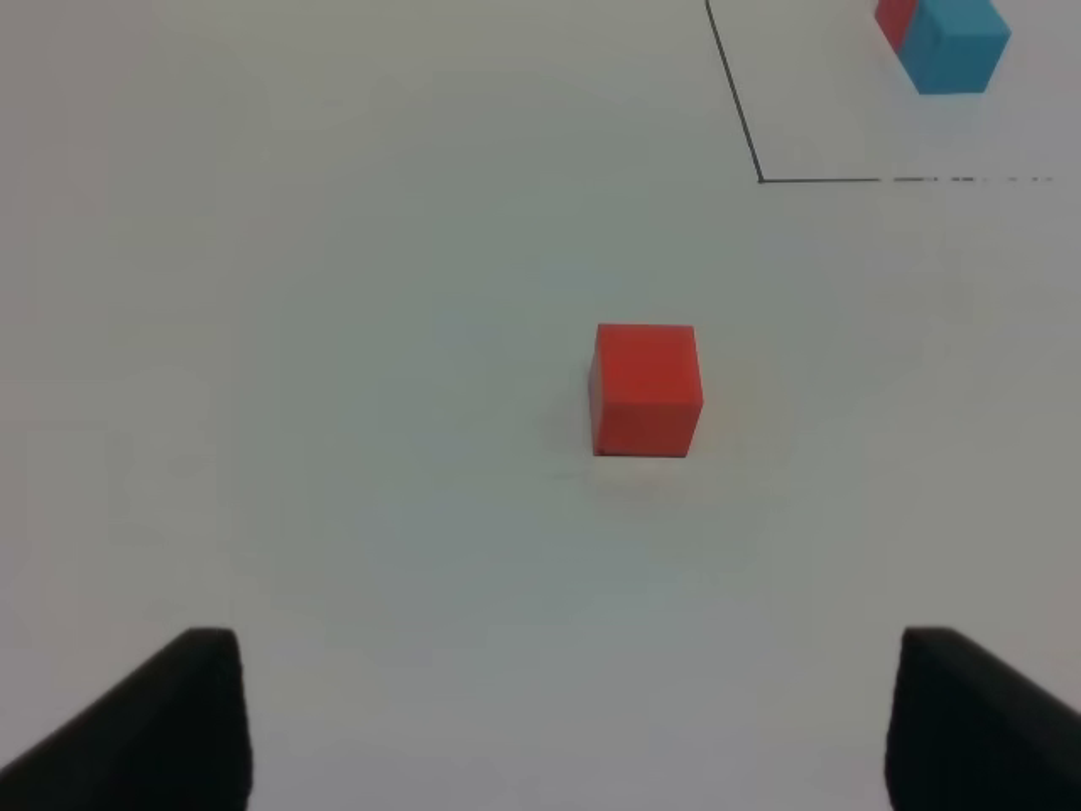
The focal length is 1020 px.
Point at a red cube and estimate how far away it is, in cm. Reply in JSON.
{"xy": [646, 389], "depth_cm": 37.3}
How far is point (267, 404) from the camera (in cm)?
40.9
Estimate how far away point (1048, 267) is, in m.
0.493
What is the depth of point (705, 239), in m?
0.491
